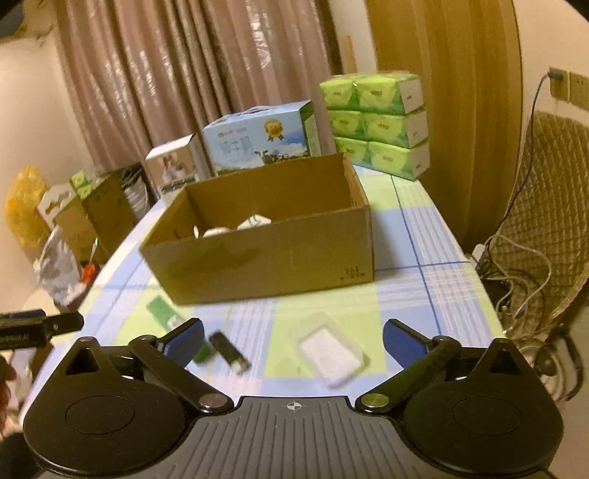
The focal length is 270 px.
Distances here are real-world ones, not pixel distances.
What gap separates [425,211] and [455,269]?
170mm

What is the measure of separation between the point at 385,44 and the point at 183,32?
1.238 metres

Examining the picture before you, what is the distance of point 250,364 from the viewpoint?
13.16 inches

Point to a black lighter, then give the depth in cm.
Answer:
[230,352], 34.4 cm

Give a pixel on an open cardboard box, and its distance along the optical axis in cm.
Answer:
(272, 258), 37.0 cm

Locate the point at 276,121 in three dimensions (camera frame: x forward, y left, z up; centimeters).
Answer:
(59.5, 4.0, 31.3)

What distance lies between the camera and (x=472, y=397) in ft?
0.166

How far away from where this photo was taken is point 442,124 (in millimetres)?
651

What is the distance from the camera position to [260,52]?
1.169 meters

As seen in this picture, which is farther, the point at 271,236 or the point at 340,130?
the point at 340,130

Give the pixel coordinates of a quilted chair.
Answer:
[545, 221]

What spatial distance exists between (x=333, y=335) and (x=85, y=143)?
86.41 inches

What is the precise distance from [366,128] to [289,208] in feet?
0.973

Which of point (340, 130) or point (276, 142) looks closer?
point (276, 142)

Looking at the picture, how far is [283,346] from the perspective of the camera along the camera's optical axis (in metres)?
0.349

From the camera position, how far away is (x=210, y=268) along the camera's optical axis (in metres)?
0.384

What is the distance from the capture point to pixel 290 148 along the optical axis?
24.86 inches

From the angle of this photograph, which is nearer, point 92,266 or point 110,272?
point 110,272

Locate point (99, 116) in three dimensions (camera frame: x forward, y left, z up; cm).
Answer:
(141.7, 138.4, 99.0)

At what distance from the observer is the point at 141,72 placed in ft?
3.982
